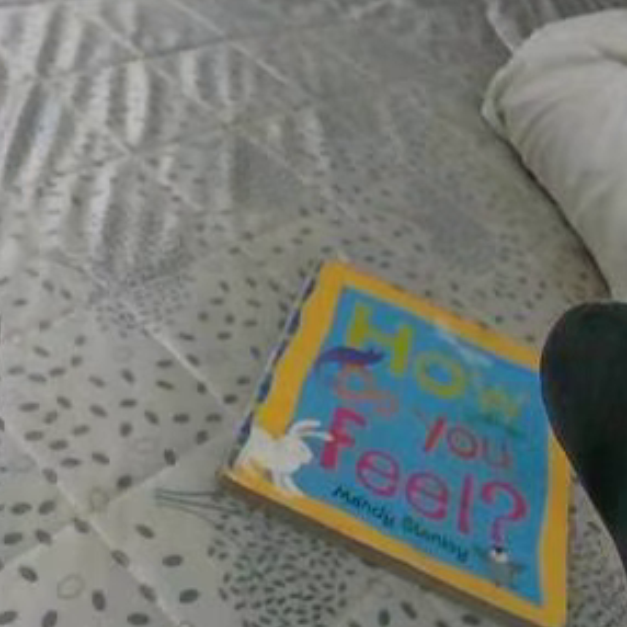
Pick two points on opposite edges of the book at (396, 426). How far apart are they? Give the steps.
Physical size ≈ 17.3 cm
Opposite edges: (267, 367), (568, 505)
Size in the image = √((568 − 267)² + (505 − 367)²) = 331 px
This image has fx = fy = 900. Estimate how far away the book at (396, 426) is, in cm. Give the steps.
Distance = focal length × physical size / size in the image = 900 × 17.3 / 331 = 47.0 cm
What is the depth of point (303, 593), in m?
0.395
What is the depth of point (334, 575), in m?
0.407
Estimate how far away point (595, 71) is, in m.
0.681
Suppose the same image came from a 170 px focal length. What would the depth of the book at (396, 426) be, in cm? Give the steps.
Distance = focal length × physical size / size in the image = 170 × 17.3 / 331 = 8.9 cm
